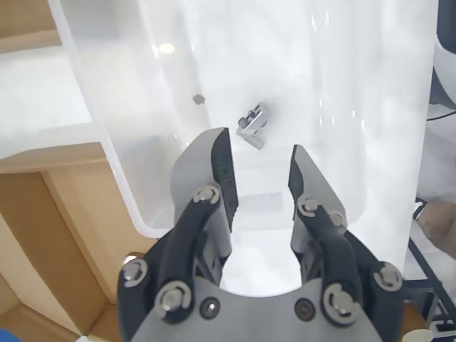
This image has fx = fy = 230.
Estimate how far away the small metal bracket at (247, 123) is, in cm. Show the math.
Physical span ≈ 2.8 cm
Edge pixels: (238, 122), (263, 126)
Span in pixels = √((263 - 238)² + (126 - 122)²) = 25 px
Depth = focal length · physical span / span in pixels = 230 · 2.8 / 25 = 25.8 cm
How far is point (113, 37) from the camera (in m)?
0.21
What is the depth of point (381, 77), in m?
0.22
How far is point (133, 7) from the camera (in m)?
0.22
